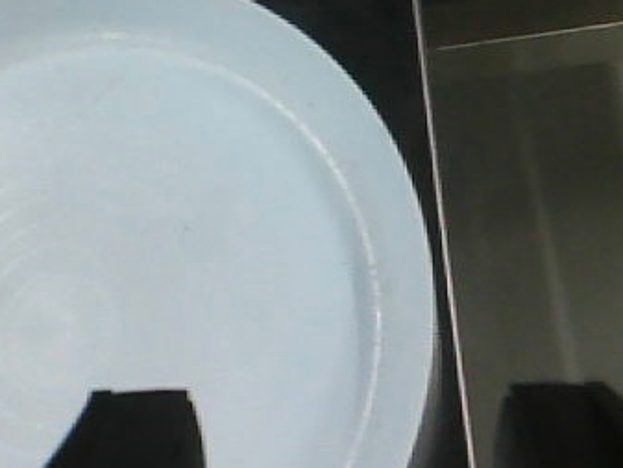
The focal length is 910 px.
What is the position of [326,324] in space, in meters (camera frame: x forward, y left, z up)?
(0.214, -0.003, -0.021)

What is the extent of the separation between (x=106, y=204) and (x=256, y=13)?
2.41 inches

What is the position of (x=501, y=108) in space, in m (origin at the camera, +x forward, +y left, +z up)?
(1.138, -0.237, 0.157)

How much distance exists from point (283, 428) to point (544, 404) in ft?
0.373

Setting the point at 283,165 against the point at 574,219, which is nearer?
the point at 283,165

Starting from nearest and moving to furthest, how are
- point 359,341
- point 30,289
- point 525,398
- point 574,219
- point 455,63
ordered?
point 525,398 < point 359,341 < point 30,289 < point 455,63 < point 574,219

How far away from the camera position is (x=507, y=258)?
41.91 inches

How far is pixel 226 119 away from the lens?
23.6cm

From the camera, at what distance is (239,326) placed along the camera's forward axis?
0.218 metres

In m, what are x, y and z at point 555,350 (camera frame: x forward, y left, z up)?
(1.013, -0.268, -0.128)

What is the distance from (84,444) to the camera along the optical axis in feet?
0.322

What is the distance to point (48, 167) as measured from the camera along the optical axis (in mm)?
240

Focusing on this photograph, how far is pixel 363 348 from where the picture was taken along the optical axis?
20.8cm

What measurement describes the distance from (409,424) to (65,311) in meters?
0.089

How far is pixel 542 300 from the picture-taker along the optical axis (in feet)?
3.403

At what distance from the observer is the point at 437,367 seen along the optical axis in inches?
8.49

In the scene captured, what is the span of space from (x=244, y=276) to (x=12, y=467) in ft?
0.224

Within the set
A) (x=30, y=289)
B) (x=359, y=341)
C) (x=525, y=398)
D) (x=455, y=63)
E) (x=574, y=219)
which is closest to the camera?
(x=525, y=398)

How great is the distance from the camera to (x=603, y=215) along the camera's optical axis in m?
1.060

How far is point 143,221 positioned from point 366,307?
62mm

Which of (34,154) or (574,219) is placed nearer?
(34,154)

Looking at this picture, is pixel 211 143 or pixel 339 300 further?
pixel 211 143

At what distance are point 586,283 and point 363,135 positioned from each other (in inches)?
34.50
